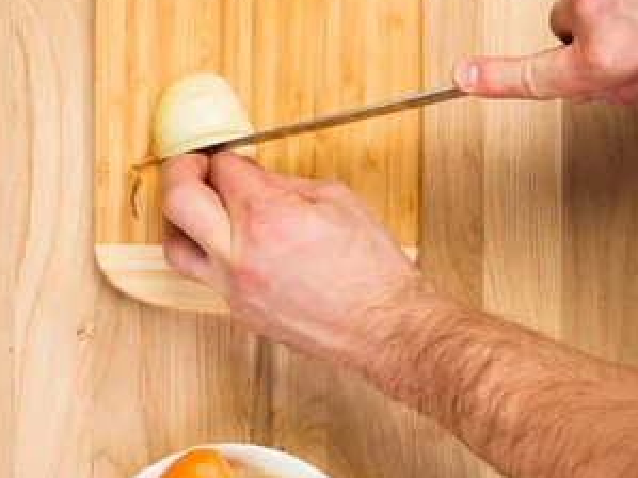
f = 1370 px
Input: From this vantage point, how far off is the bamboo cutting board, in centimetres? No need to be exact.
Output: 92 centimetres.
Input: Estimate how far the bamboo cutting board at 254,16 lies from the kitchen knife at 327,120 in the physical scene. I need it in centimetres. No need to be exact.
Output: 12 centimetres.
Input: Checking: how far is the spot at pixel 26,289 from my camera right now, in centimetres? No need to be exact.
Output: 96 centimetres.
